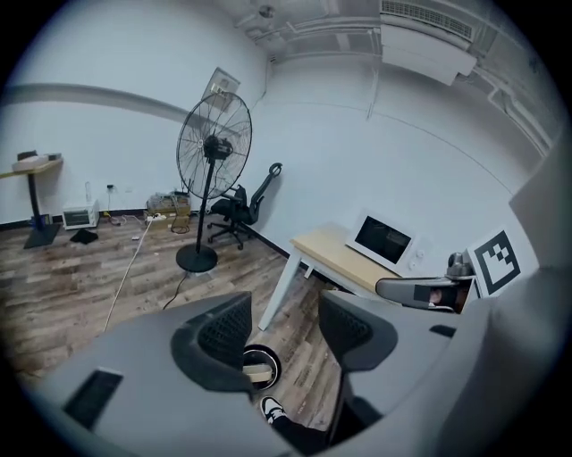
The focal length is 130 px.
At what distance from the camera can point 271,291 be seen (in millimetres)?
1309

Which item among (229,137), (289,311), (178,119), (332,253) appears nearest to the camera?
(332,253)

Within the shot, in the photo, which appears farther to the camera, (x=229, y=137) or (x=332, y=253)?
(x=229, y=137)

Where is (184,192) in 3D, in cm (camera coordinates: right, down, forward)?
(-157.3, -52.7, 174.6)

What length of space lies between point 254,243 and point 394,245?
186.5 cm

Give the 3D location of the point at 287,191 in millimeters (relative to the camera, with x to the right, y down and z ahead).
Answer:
(-18, -529, 1982)

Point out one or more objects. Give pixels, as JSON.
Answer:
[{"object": "container", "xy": [260, 372]}, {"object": "office chair", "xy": [242, 204]}]

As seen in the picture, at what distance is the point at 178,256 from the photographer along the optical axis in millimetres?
1156

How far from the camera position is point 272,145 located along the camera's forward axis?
2.027m

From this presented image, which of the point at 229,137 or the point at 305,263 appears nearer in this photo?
the point at 229,137

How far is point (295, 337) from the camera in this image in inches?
35.62

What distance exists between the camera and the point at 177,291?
0.859 metres

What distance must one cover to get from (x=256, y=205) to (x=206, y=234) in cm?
85.9

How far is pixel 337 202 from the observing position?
1658mm

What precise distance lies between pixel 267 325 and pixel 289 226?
1.375 m

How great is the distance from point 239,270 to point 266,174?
151.8 cm

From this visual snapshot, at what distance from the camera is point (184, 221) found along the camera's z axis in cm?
176.1

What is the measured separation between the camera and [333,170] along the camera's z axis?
163.4 centimetres
